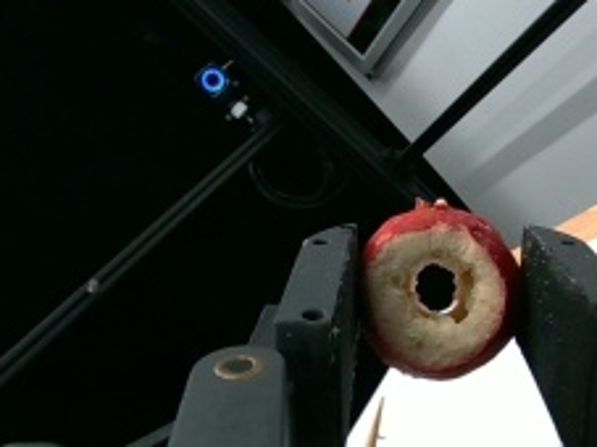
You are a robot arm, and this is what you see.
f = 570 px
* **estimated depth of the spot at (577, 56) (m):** 1.32
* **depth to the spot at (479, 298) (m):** 0.09
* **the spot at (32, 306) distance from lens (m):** 1.21
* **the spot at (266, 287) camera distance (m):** 1.39
